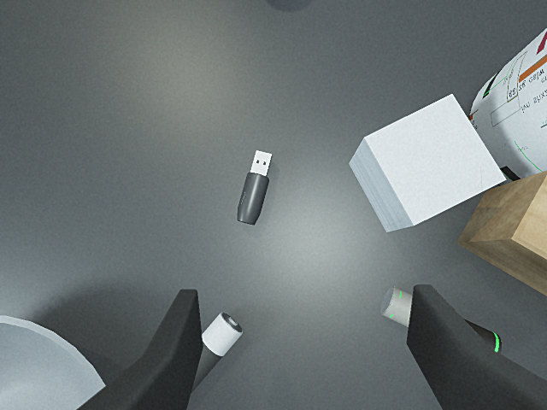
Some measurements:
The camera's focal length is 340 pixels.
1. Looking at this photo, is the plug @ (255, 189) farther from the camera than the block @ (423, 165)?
Yes.
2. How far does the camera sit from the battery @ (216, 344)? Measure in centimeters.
15.4 cm.
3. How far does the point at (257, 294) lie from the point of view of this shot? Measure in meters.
0.170 m.
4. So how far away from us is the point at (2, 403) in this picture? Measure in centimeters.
16.6 cm.
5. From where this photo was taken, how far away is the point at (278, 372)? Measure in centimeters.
16.4 cm.
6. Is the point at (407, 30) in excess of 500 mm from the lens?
No.
